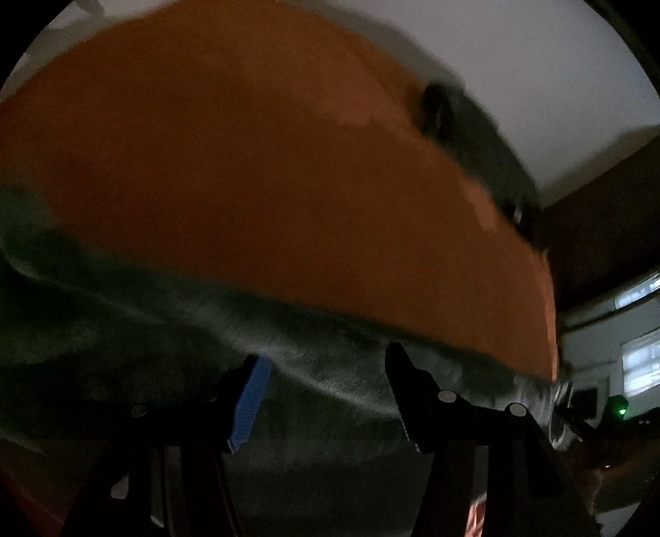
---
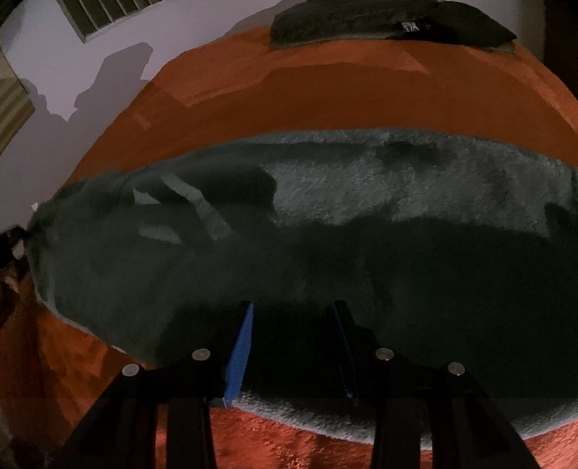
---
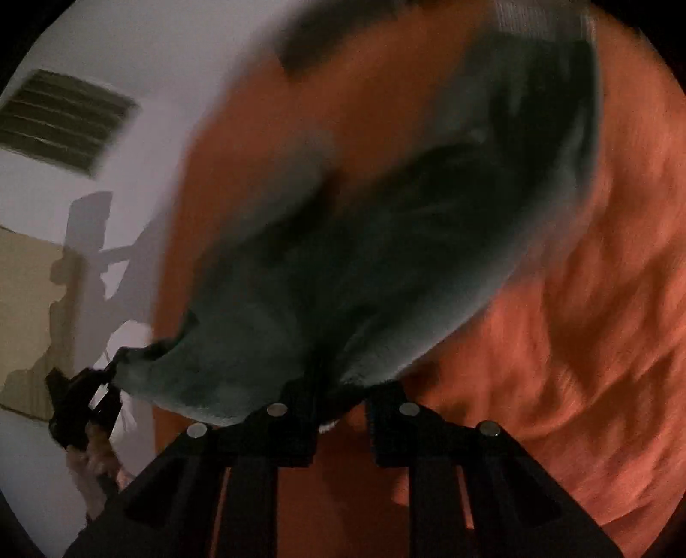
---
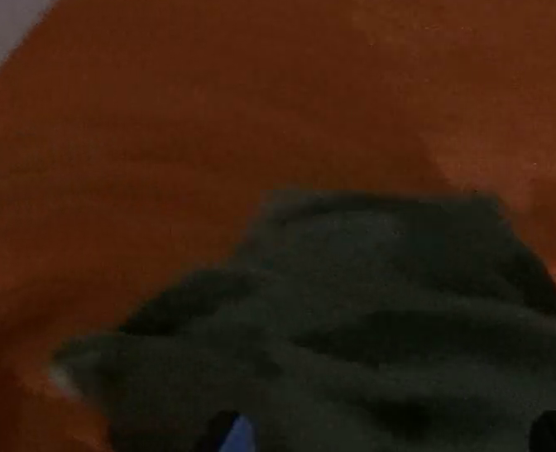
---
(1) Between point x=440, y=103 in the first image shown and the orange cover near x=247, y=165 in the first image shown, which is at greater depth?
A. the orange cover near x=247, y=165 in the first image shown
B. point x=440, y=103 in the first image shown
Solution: B
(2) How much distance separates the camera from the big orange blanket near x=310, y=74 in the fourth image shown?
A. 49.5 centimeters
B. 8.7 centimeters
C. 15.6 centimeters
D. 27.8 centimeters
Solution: A
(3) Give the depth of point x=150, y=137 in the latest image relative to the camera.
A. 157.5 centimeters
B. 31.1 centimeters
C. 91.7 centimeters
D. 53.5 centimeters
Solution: D
